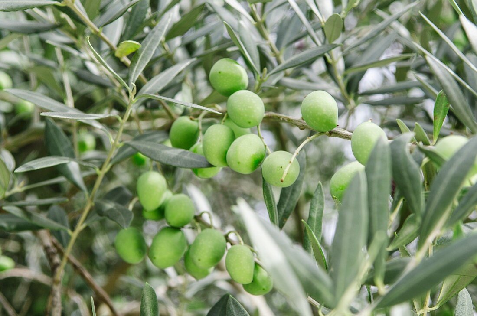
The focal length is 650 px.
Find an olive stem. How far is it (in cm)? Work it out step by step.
Location: (297, 152)
Opposite edges: (280, 181), (320, 132)
Size in pixels = √((320 − 280)² + (181 − 132)²) = 63 px
True size ≈ 3.2 cm
Distance = focal length × true size / size in pixels = 650 × 3.2 / 63 = 33.0 cm
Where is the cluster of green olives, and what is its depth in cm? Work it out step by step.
Location: (179, 244)
Opposite edges: (137, 195), (270, 290)
Size in pixels = √((270 − 137)² + (290 − 195)²) = 163 px
True size ≈ 10.1 cm
Distance = focal length × true size / size in pixels = 650 × 10.1 / 163 = 40.3 cm
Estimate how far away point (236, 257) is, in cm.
36.0
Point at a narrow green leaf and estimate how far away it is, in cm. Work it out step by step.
Location: (349, 236)
Opposite edges: (338, 298), (361, 172)
Size in pixels = √((361 − 338)² + (298 − 172)²) = 128 px
True size ≈ 4.8 cm
Distance = focal length × true size / size in pixels = 650 × 4.8 / 128 = 24.4 cm
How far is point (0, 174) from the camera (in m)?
0.420
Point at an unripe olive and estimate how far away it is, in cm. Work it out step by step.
Location: (217, 144)
Opposite edges: (214, 165), (220, 124)
Size in pixels = √((220 − 214)² + (165 − 124)²) = 41 px
True size ≈ 2.3 cm
Distance = focal length × true size / size in pixels = 650 × 2.3 / 41 = 36.5 cm
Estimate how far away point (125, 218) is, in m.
0.390
